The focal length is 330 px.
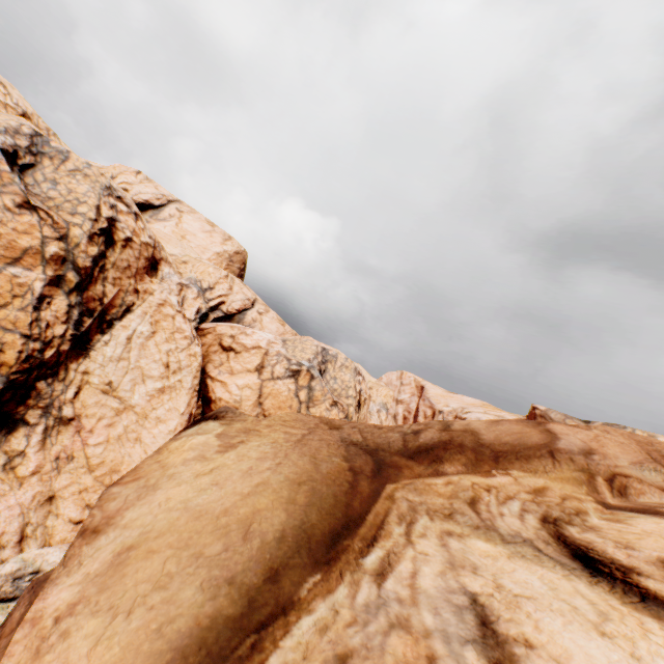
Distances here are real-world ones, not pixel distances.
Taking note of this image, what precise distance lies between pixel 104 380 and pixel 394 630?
1025 inches

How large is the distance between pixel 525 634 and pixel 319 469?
244 centimetres

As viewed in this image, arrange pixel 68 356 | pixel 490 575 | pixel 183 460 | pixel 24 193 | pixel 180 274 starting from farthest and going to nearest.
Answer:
pixel 180 274 > pixel 68 356 > pixel 24 193 > pixel 183 460 > pixel 490 575

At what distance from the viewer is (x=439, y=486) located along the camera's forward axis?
16.5ft

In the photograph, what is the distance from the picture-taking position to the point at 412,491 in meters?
4.63

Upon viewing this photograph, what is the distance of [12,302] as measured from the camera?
694 inches

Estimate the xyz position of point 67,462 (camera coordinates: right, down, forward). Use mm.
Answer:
(-15757, 7770, 19812)

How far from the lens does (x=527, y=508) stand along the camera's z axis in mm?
4598

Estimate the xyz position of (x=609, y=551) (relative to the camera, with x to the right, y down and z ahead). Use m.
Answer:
(2.94, 2.32, 3.52)

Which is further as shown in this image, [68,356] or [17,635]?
[68,356]

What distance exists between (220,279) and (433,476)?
1316 inches

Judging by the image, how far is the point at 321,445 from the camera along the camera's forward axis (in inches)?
191

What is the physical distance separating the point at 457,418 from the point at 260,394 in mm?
24303

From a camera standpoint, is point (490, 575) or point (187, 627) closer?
point (187, 627)

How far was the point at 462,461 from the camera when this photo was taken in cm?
556

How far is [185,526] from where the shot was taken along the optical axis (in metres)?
2.95

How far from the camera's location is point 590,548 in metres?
3.63

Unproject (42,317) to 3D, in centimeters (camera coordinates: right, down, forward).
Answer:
(-1621, -78, 1856)

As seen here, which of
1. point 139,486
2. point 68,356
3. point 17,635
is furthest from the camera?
point 68,356

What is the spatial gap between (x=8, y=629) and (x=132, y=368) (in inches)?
874

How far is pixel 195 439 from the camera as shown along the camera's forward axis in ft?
13.9

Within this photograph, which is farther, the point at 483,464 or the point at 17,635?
the point at 483,464

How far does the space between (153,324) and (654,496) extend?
28.9 m
